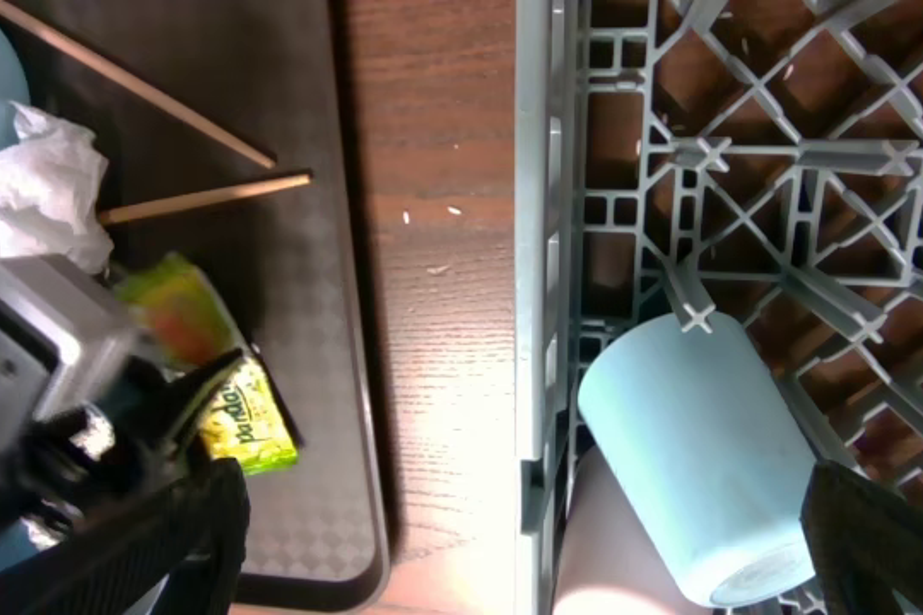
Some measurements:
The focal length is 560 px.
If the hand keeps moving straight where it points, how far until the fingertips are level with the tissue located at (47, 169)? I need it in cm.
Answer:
20.7 cm.
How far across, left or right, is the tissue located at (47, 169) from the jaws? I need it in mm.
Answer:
Left 247 mm.
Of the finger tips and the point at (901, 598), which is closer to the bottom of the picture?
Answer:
The point at (901, 598).
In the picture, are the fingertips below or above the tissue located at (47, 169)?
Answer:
Below.
